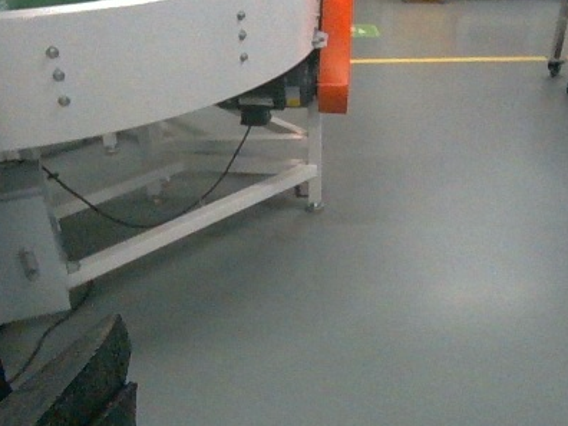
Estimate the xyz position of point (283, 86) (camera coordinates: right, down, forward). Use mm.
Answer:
(-1, -345, 1581)

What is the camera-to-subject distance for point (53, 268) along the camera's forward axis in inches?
51.41

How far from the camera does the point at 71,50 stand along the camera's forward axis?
1021mm

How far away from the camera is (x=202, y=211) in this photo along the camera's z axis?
1668 mm

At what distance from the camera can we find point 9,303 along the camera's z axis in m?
1.308

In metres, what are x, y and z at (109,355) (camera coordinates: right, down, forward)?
(-0.028, 0.023, 0.097)

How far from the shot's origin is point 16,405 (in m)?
0.073

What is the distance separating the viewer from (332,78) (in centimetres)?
155.8

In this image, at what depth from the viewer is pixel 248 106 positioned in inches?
64.57

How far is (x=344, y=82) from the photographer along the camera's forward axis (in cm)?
155.9

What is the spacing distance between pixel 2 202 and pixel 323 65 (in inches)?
33.58

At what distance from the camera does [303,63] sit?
1.571m

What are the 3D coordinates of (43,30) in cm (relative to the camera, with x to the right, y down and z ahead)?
(-40.2, -30.7, 98.8)
